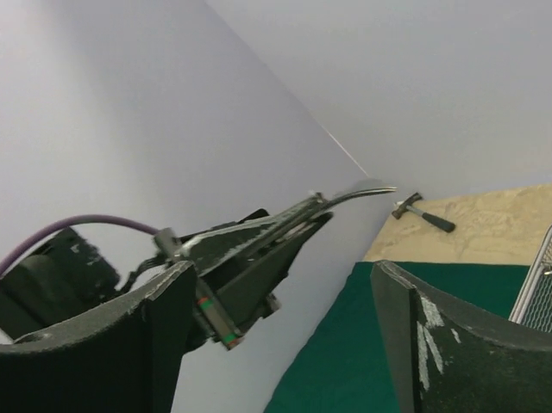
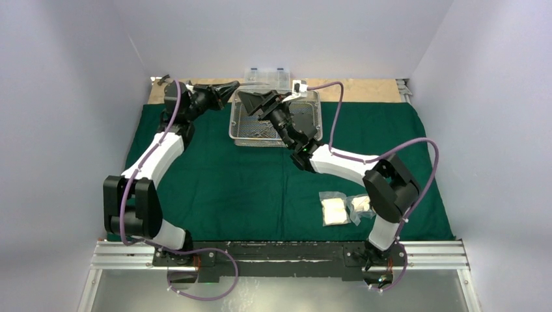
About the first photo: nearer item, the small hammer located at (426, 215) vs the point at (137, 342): the point at (137, 342)
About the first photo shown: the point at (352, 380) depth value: 532 mm
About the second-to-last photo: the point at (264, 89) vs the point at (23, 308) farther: the point at (264, 89)
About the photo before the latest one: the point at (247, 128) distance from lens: 696 mm
